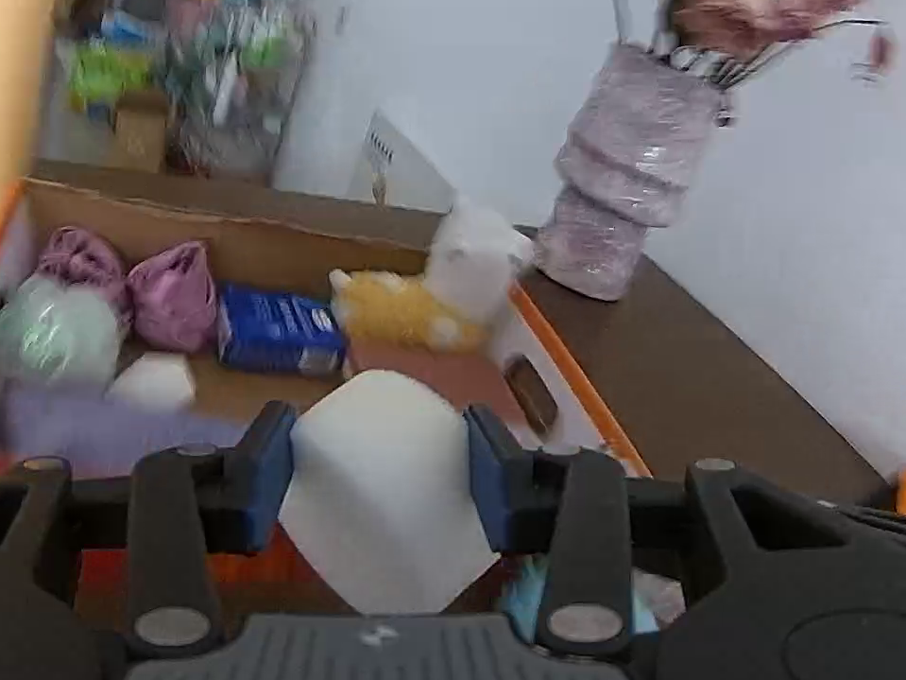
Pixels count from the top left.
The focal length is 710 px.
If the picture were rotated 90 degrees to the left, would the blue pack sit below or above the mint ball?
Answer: above
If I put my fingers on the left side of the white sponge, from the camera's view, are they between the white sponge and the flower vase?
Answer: no
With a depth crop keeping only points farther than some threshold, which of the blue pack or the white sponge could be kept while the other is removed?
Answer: the blue pack
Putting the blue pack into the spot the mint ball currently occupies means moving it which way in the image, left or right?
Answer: left
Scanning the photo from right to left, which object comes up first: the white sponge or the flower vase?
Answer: the flower vase
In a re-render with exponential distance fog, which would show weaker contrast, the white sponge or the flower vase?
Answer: the flower vase
